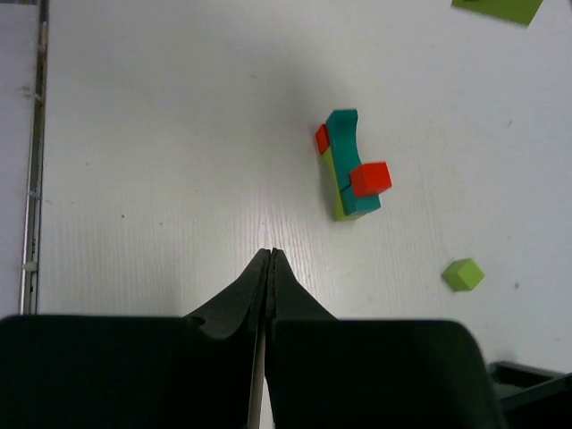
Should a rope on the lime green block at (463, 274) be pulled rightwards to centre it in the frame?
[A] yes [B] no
[B] no

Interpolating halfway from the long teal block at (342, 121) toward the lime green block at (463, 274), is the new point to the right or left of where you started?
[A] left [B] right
[B] right

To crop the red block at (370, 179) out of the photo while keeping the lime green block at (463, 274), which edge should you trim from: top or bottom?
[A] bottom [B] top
[B] top

